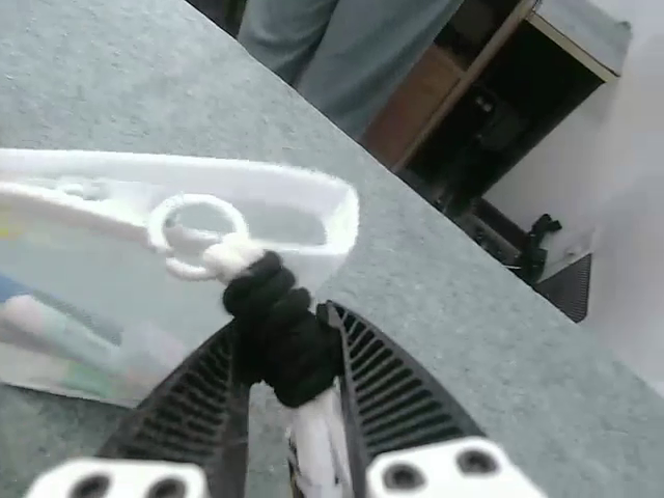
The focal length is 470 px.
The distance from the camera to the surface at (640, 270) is 1033 millimeters.
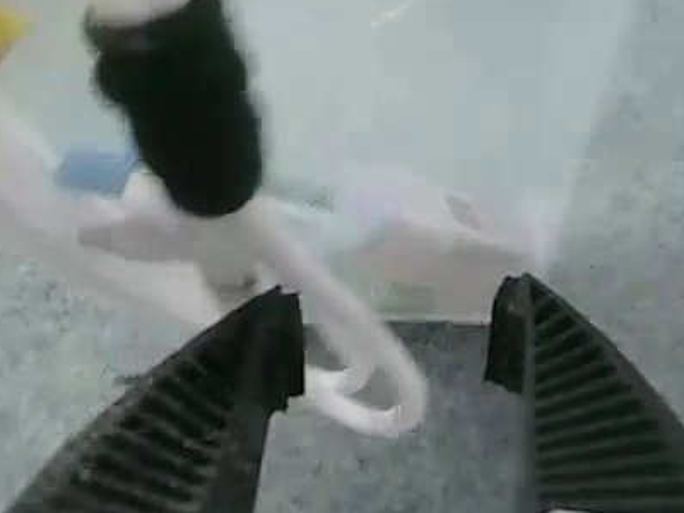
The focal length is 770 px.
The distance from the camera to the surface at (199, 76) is 97 millimeters.
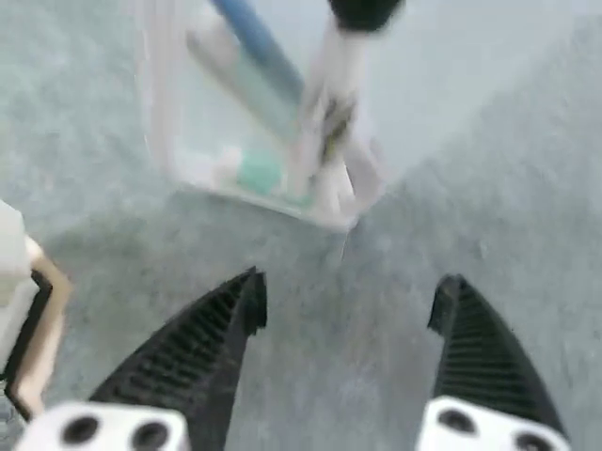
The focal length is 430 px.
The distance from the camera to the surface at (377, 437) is 234 millimeters.
